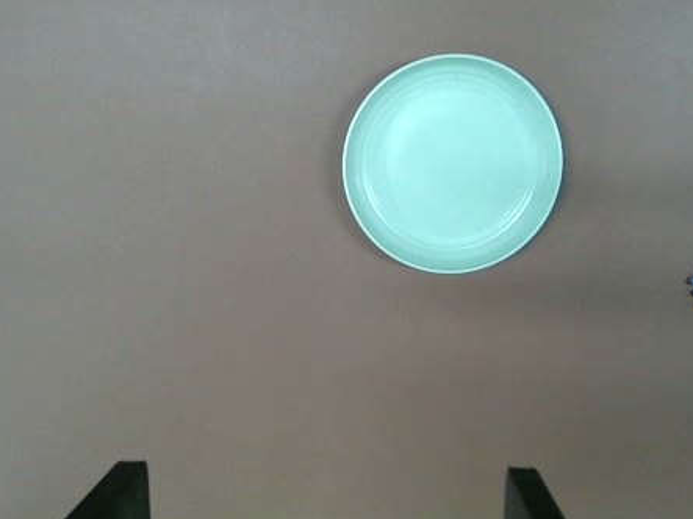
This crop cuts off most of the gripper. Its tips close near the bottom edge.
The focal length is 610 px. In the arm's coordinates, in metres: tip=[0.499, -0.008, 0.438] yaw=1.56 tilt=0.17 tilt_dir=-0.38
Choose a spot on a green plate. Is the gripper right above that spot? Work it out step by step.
Green plate: pixel (454, 166)
Spot straight below the gripper: (382, 221)
Error right in the image: about 0.068 m
Error up in the image: about 0.052 m
Image right, in the arm's axes = (cos(yaw), sin(yaw)) = (cos(1.56), sin(1.56)) = (0.011, 1.000)
Image up, in the arm's axes = (-sin(yaw), cos(yaw)) = (-1.000, 0.011)
Move = error right * image right + error up * image up = 0.068 * (0.011, 1.000) + 0.052 * (-1.000, 0.011) = (-0.051, 0.069) m
New position = tip + move = (0.499, -0.008) + (-0.051, 0.069) = (0.448, 0.061) m
Distance to move = sqrt((-0.051)^2 + 0.069^2) = 0.086 m
Lined up (within 0.02 m)? 0.086 >= 0.02, so no
